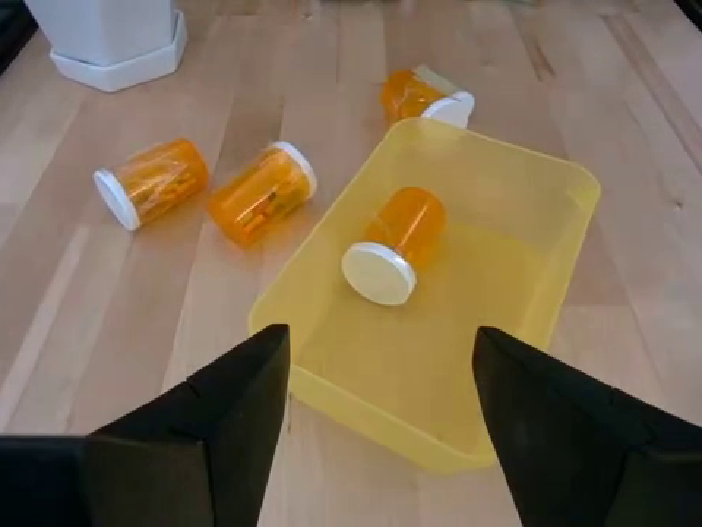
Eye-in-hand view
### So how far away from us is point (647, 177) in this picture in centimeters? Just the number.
37.0

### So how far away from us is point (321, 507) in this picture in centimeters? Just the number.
23.0

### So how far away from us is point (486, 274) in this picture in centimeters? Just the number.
31.4

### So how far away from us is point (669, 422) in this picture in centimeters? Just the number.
6.3

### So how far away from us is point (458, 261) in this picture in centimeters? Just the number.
32.0

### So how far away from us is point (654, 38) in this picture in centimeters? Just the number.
49.5

